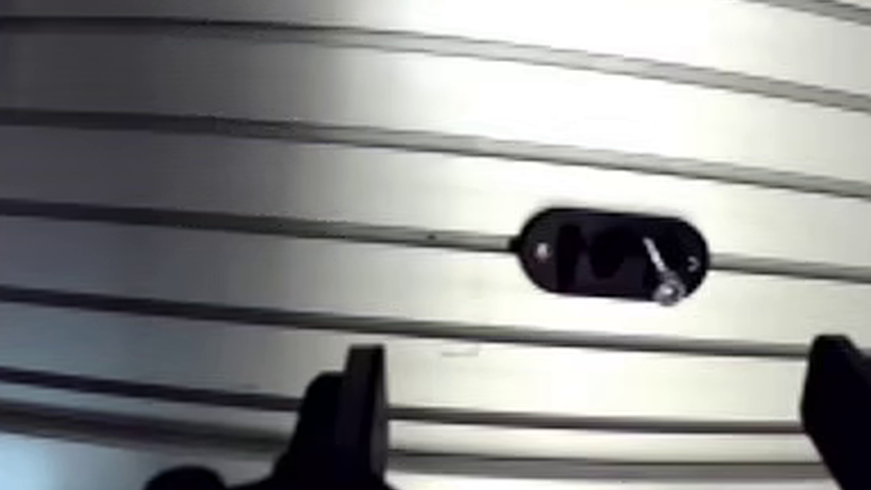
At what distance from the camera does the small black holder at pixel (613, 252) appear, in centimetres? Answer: approx. 44.6 cm
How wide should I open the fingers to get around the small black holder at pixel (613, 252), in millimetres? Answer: approx. 45 mm
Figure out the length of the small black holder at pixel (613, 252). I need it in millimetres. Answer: approx. 107 mm
